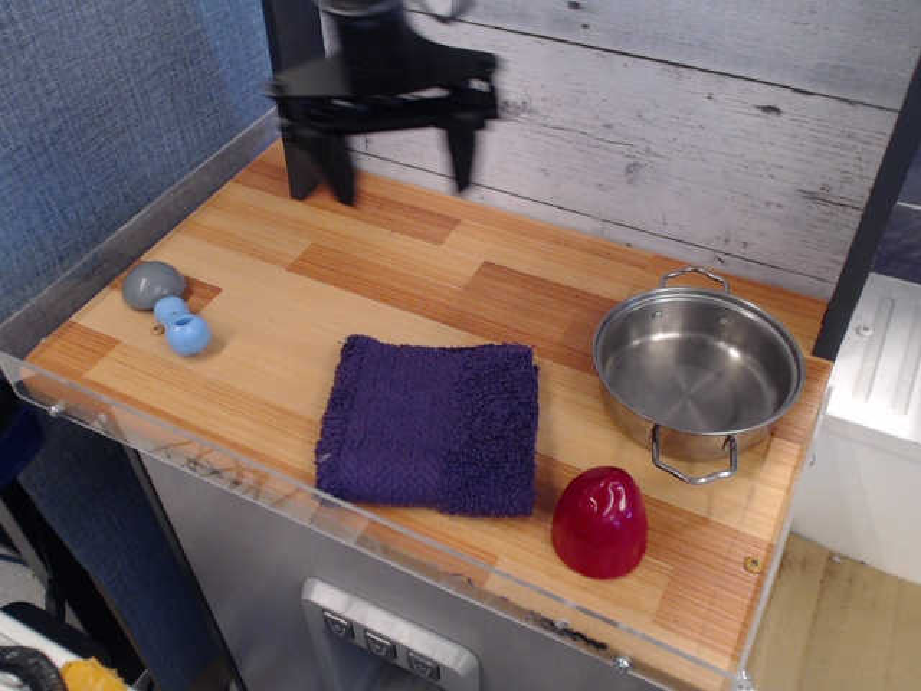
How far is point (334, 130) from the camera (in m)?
0.397
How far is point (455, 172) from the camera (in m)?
0.416
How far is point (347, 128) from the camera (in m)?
0.401
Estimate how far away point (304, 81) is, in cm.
38.5
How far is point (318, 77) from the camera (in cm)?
38.6
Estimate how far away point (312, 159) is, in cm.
40.2
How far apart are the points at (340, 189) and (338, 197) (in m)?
0.006
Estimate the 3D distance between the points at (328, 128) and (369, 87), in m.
0.030
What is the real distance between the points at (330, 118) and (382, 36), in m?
0.055
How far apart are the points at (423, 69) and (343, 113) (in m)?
0.043
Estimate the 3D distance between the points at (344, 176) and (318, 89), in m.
0.046
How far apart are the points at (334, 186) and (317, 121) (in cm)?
3.6
